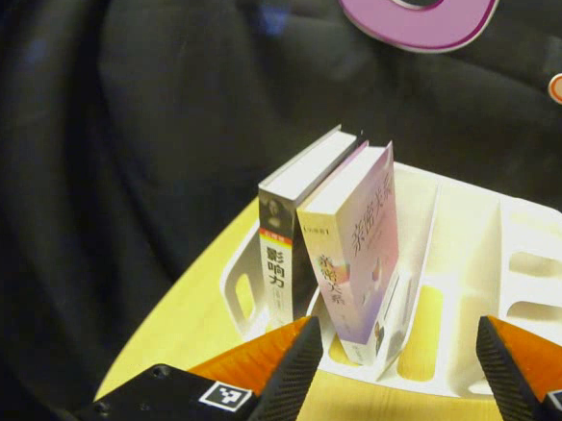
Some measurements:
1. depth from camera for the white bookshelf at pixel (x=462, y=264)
Approx. 37.2cm.
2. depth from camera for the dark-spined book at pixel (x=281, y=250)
Approx. 22.9cm.
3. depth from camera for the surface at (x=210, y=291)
Approx. 39.5cm.
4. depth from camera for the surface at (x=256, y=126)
Approx. 56.5cm.
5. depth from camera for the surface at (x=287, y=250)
Approx. 22.6cm.
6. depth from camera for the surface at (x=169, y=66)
Approx. 45.0cm.
